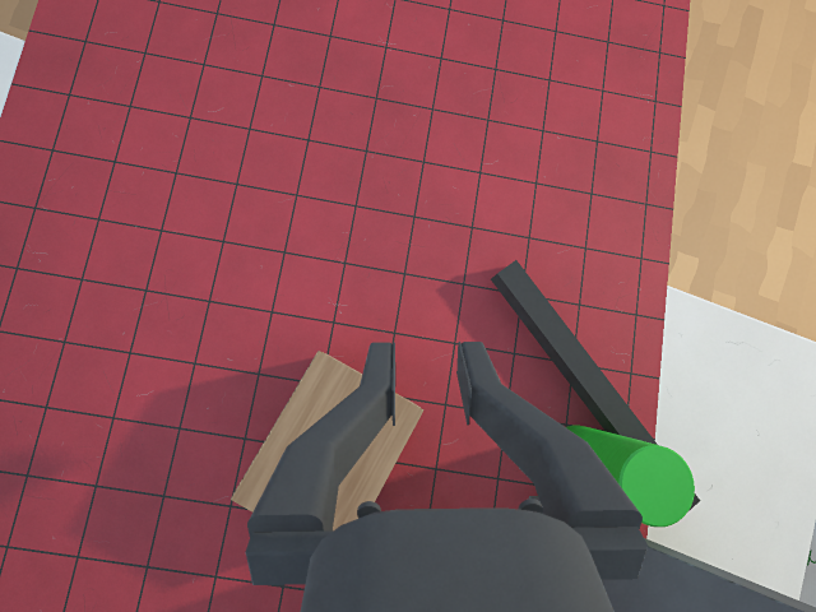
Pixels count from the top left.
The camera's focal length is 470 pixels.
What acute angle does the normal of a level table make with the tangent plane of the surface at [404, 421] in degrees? 90
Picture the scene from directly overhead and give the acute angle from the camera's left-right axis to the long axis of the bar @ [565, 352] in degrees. 54
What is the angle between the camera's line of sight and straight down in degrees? 9
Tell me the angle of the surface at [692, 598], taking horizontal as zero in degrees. 67
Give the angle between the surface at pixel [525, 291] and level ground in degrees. 0
